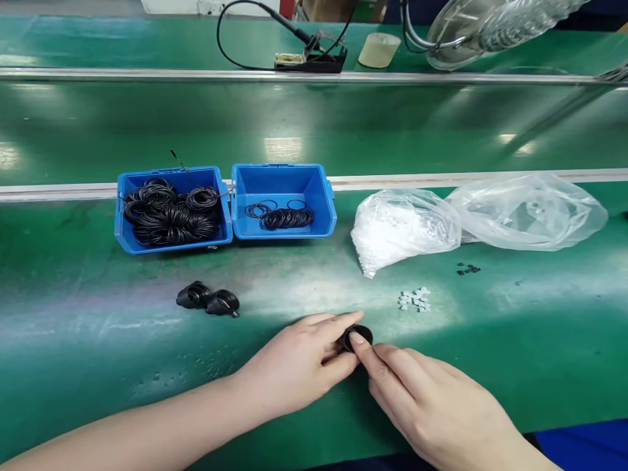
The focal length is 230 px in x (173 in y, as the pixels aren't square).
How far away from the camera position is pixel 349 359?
0.22 meters

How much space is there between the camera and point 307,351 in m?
0.18

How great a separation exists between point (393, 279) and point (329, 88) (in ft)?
2.14

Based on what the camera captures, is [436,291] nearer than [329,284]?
No

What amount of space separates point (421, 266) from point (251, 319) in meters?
0.24

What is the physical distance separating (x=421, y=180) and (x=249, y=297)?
0.38 metres

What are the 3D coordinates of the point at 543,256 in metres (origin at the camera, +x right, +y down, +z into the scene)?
(0.328, 0.044, 0.409)

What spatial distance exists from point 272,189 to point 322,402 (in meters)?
0.34

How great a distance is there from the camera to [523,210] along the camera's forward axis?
405 mm

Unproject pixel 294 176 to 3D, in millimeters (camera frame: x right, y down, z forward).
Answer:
(-30, -109, 328)

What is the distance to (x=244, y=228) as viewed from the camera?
12.11 inches

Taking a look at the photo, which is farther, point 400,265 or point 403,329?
point 400,265

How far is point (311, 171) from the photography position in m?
0.33

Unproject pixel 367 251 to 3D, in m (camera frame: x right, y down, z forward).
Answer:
(0.064, 0.028, 0.307)

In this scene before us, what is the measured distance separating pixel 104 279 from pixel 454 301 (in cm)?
43.2

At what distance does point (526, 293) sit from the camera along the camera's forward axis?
35.6 centimetres

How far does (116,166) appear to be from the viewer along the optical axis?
1175 millimetres

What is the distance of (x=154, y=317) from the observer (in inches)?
8.74

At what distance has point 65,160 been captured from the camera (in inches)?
45.11

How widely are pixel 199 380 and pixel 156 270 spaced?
0.541 feet
